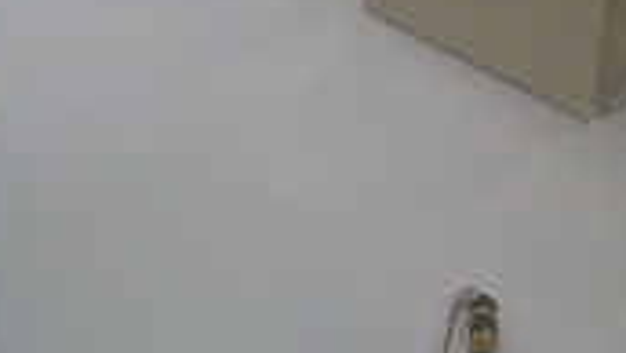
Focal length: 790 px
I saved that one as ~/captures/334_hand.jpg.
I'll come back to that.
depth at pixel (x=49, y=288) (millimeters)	209
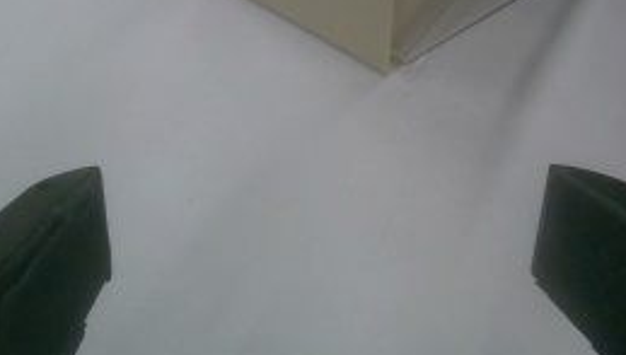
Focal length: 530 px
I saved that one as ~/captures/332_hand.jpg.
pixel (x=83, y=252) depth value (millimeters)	79
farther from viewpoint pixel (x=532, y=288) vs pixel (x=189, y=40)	pixel (x=189, y=40)
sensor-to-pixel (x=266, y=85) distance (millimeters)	269
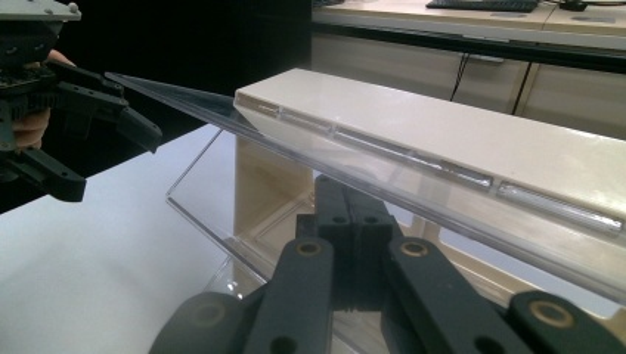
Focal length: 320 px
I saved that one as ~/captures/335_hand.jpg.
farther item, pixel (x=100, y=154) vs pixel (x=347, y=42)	pixel (x=347, y=42)
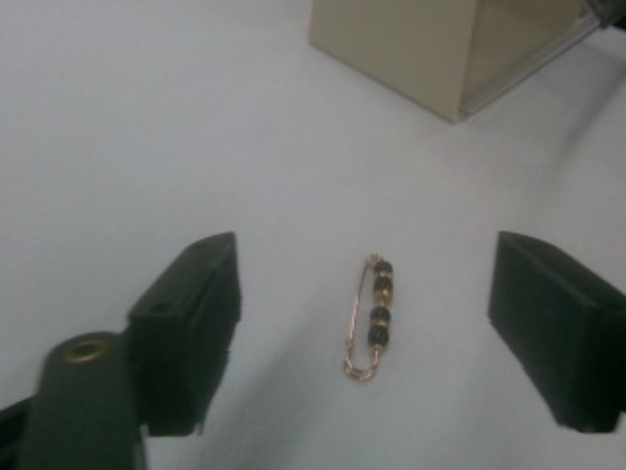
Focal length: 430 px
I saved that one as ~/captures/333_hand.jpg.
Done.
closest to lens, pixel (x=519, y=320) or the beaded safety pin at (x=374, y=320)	pixel (x=519, y=320)
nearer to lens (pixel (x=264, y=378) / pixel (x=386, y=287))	pixel (x=264, y=378)
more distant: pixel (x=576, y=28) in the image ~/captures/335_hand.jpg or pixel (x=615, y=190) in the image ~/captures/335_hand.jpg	pixel (x=576, y=28) in the image ~/captures/335_hand.jpg
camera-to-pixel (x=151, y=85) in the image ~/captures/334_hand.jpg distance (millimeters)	306
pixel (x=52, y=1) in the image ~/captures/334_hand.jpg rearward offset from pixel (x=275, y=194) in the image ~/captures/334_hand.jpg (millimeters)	93
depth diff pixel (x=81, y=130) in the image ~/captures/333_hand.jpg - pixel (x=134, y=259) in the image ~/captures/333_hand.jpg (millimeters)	47
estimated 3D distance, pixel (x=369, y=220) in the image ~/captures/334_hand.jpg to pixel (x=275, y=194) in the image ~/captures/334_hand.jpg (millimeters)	32
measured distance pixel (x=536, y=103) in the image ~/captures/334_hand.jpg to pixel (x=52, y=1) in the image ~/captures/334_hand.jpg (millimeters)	220
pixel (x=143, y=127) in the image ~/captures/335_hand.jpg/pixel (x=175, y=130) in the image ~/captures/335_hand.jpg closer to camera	pixel (x=143, y=127) in the image ~/captures/335_hand.jpg
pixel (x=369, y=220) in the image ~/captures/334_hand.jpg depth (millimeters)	258
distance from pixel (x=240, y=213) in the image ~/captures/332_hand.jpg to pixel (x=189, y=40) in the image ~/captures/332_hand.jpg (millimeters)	111
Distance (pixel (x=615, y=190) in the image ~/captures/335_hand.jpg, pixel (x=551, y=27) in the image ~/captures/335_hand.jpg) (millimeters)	1425
